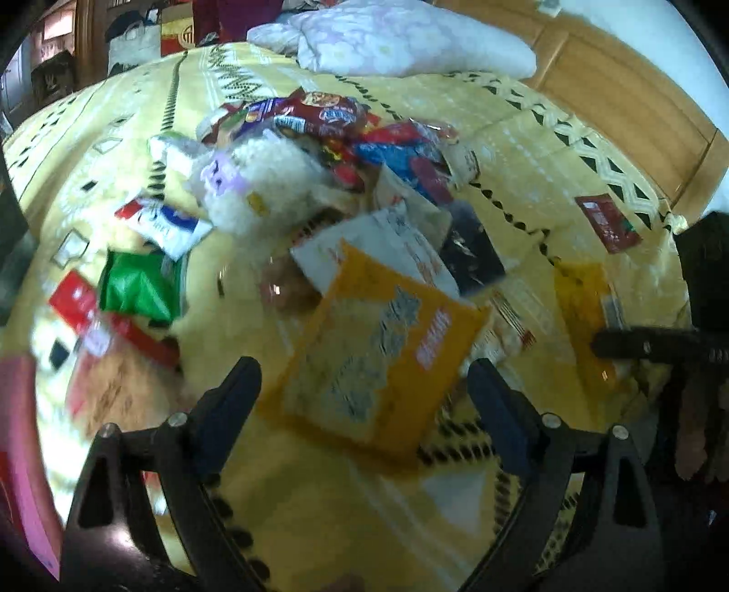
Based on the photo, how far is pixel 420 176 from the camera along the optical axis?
0.192 m

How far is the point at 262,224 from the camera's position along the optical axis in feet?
0.559

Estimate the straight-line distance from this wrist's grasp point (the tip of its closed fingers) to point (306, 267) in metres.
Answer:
0.053

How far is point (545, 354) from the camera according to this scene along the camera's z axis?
0.532 feet

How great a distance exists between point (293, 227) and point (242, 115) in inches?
6.12

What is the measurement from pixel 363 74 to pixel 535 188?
435mm

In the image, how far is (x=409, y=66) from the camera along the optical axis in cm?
49.5

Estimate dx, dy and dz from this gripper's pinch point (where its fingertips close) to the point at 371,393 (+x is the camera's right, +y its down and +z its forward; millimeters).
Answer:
(5, 9, -18)

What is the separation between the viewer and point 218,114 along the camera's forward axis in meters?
0.221

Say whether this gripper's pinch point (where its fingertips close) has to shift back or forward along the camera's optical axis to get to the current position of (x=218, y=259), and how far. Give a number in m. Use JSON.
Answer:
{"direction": "forward", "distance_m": 0.029}

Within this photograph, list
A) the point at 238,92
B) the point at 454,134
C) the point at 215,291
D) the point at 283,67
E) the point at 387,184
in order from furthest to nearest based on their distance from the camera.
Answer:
the point at 283,67, the point at 238,92, the point at 454,134, the point at 387,184, the point at 215,291

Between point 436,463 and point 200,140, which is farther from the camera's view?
point 200,140

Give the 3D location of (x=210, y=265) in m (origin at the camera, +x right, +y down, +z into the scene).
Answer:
(-0.093, -0.015, 0.156)

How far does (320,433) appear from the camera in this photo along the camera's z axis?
114 millimetres

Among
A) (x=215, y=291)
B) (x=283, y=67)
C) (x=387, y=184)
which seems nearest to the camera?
(x=215, y=291)

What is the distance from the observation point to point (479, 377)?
0.096 metres

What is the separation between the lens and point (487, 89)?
1.509 feet

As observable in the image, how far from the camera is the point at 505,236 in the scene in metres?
0.236

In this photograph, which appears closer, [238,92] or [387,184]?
[387,184]

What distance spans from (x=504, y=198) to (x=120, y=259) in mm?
359

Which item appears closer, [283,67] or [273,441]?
[273,441]

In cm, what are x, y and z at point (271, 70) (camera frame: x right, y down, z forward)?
(-19.1, -47.2, 44.4)

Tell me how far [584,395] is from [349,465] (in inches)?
6.57

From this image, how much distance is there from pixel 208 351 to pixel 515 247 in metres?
0.253

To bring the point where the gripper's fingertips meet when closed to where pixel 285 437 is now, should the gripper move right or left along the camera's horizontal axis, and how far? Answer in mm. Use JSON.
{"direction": "left", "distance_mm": 34}

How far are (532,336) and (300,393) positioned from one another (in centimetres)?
16.0

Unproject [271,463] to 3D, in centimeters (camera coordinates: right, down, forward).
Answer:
(-4.0, 7.8, 10.3)
